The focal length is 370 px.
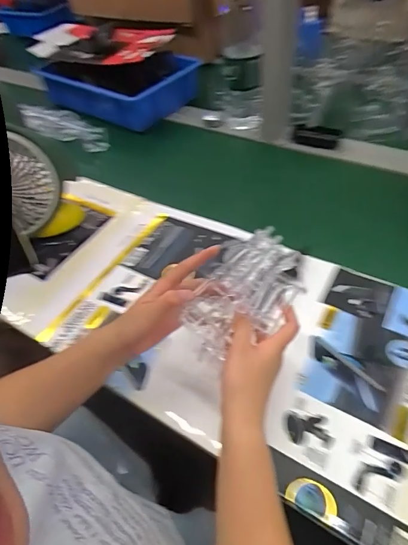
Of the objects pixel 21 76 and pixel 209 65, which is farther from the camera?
pixel 21 76

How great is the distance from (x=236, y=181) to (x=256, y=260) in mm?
485

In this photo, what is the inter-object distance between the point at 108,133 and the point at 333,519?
0.865m

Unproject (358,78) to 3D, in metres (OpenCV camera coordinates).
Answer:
(0.391, -0.491, 0.932)

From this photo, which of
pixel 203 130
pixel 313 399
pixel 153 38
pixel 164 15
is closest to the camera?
pixel 313 399

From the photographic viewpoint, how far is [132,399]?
469mm

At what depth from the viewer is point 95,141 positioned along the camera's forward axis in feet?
2.917

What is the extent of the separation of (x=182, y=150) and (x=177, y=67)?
243mm

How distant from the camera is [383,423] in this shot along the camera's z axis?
1.398 feet

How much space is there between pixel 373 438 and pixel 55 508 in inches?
13.14

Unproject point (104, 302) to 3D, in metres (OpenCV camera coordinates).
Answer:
(-0.154, 0.047, 0.574)

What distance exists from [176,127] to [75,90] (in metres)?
0.294

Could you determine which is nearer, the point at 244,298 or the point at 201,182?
the point at 244,298

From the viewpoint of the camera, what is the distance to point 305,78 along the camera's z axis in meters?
1.019

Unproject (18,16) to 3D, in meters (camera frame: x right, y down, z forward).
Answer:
(-0.762, -1.052, 1.518)

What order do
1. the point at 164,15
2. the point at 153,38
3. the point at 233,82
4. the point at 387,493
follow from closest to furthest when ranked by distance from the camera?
the point at 387,493, the point at 233,82, the point at 153,38, the point at 164,15

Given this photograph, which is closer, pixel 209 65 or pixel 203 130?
pixel 203 130

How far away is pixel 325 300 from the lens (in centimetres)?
54.0

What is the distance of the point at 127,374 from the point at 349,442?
283 mm

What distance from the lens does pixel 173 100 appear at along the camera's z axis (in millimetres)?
990

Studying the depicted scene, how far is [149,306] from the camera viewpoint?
0.387 meters

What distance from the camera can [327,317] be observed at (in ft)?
1.705

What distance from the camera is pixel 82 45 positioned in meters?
1.031
